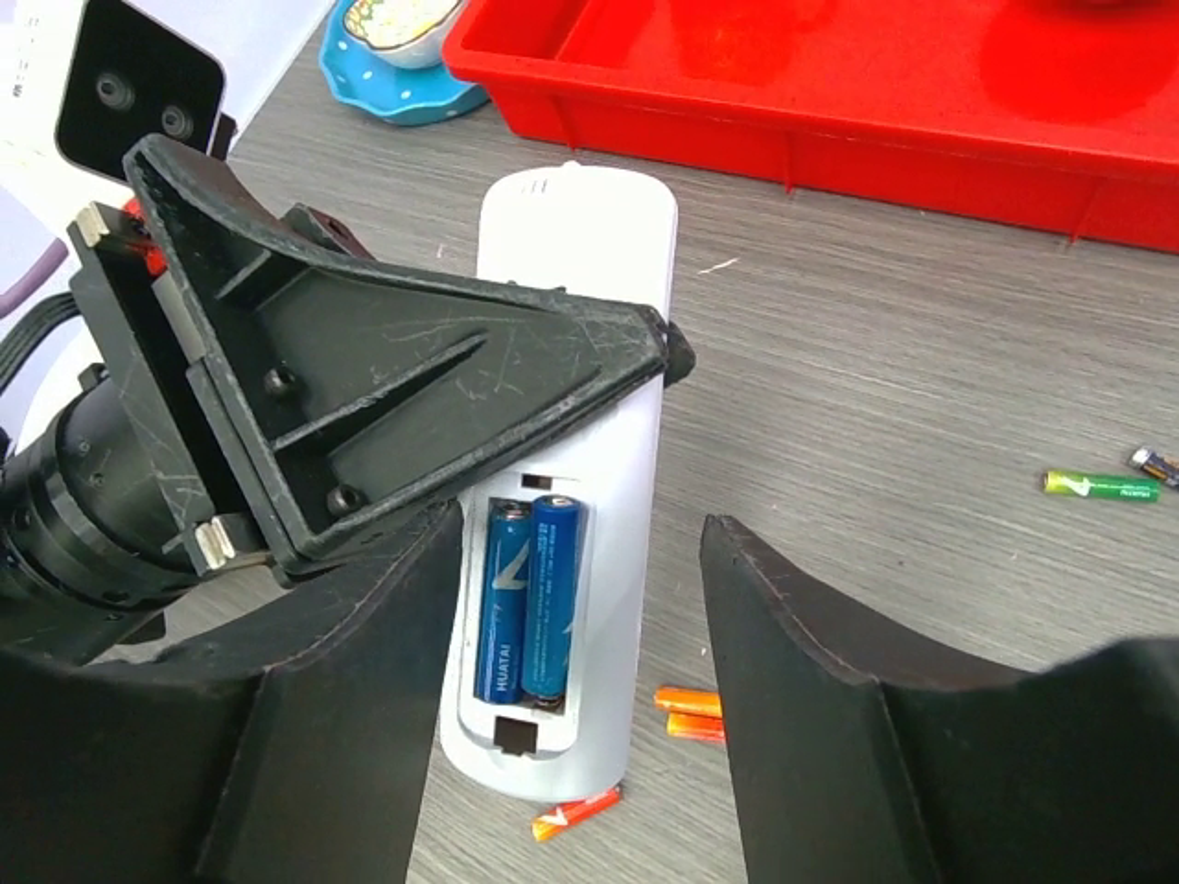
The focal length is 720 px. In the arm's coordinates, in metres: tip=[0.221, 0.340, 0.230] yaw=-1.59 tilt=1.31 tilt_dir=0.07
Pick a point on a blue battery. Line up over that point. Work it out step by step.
Blue battery: at (509, 523)
Going straight down, the gripper lands at: (578, 528)
Offset right in the image ≈ -0.013 m
Offset up in the image ≈ 0.001 m
Image right, in the arm's axes = (cos(yaw), sin(yaw)) = (cos(-1.59), sin(-1.59)) = (-0.019, -1.000)
Image up, in the arm's axes = (-sin(yaw), cos(yaw)) = (1.000, -0.019)
Move = offset right × image right + offset up × image up = -0.013 × (-0.019, -1.000) + 0.001 × (1.000, -0.019) = (0.001, 0.013) m
Goal = tip + move = (0.221, 0.340) + (0.001, 0.013) = (0.222, 0.353) m
Length of the move = √(0.001² + 0.013²) = 0.013 m
Lined up before moving (within 0.02 m)? 0.013 < 0.02, so yes
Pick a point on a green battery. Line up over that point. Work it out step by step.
Green battery: at (1135, 488)
Going straight down, the gripper lands at: (578, 528)
Offset right in the image ≈ 0.181 m
Offset up in the image ≈ 0.062 m
Image right, in the arm's axes = (cos(yaw), sin(yaw)) = (cos(-1.59), sin(-1.59)) = (-0.019, -1.000)
Image up, in the arm's axes = (-sin(yaw), cos(yaw)) = (1.000, -0.019)
Move = offset right × image right + offset up × image up = 0.181 × (-0.019, -1.000) + 0.062 × (1.000, -0.019) = (0.059, -0.182) m
Goal = tip + move = (0.221, 0.340) + (0.059, -0.182) = (0.280, 0.158) m
Length of the move = √(0.059² + (-0.182)²) = 0.191 m
Lined up before moving (within 0.02 m)? 0.191 ≥ 0.02, so no
